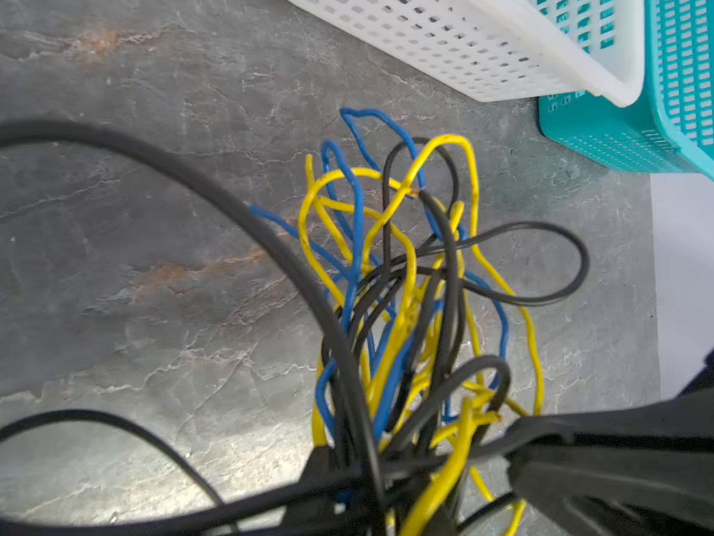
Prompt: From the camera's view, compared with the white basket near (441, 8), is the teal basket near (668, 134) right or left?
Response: right

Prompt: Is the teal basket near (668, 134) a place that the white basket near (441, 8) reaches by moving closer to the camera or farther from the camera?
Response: farther

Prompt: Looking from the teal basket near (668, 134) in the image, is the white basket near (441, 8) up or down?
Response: up

